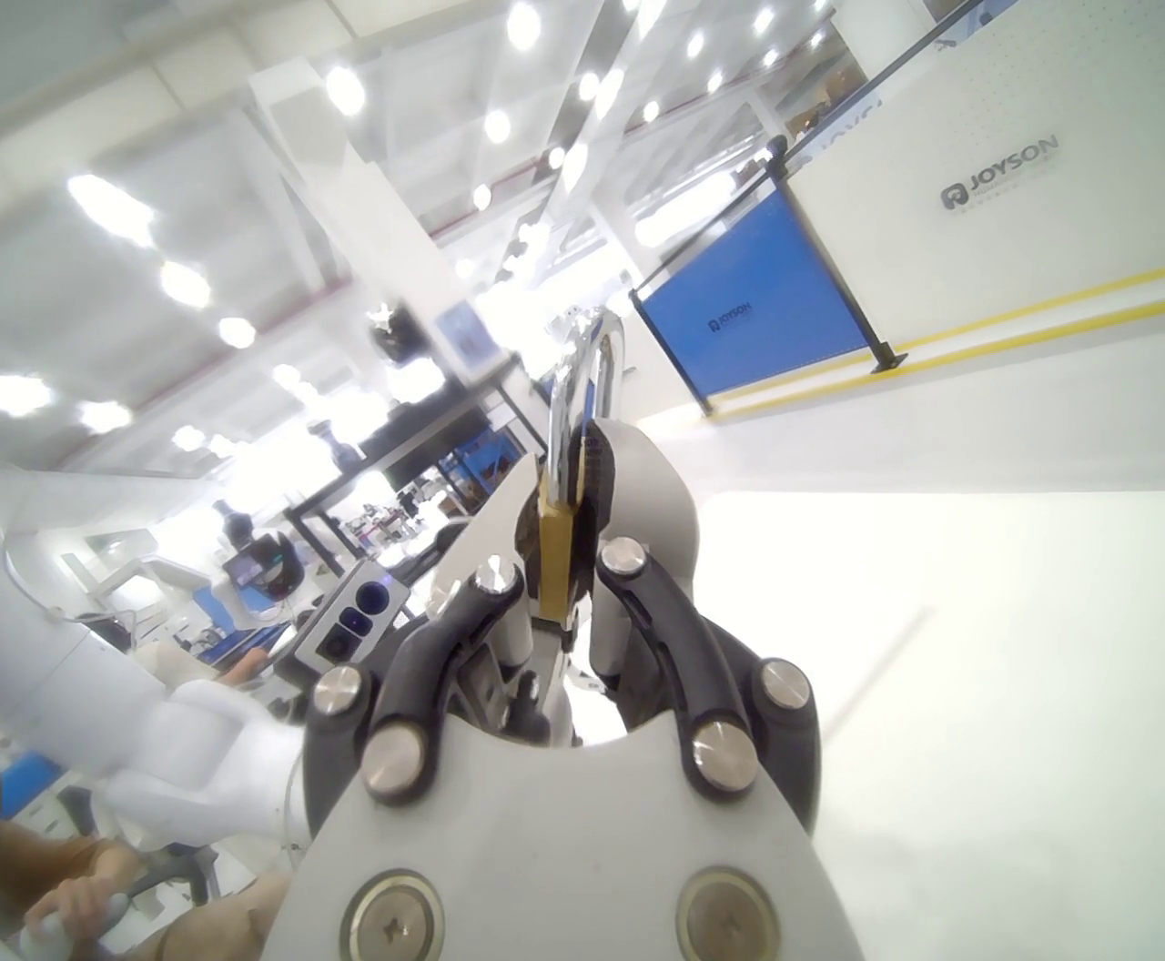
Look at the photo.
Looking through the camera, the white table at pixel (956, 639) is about 1.0 ft away.
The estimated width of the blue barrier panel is 2.8 ft.
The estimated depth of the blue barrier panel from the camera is 8.3 ft.
